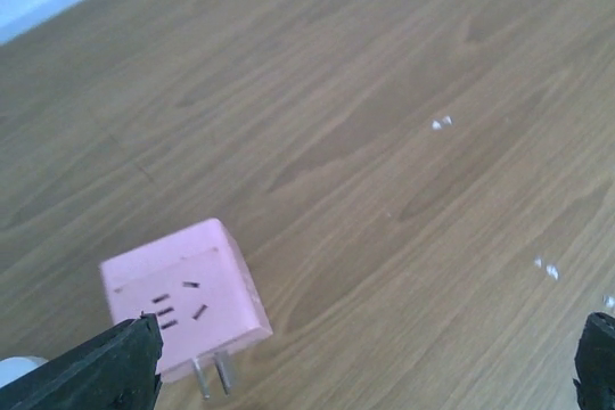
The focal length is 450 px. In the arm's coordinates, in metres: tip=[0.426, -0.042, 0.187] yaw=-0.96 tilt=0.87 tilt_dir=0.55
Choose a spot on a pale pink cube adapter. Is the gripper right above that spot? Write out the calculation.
Pale pink cube adapter: pixel (188, 277)
Where the gripper would land: (345, 369)
Error right in the image ≈ -0.075 m
Error up in the image ≈ 0.039 m
Image right, in the arm's axes = (cos(yaw), sin(yaw)) = (cos(-0.96), sin(-0.96)) = (0.574, -0.819)
Image up, in the arm's axes = (-sin(yaw), cos(yaw)) = (0.819, 0.574)
Move = error right × image right + error up × image up = -0.075 × (0.574, -0.819) + 0.039 × (0.819, 0.574) = (-0.011, 0.084) m
New position = tip + move = (0.426, -0.042) + (-0.011, 0.084) = (0.415, 0.042) m
Length of the move = √((-0.011)² + 0.084²) = 0.085 m
Lined up (within 0.02 m)? 0.085 ≥ 0.02, so no
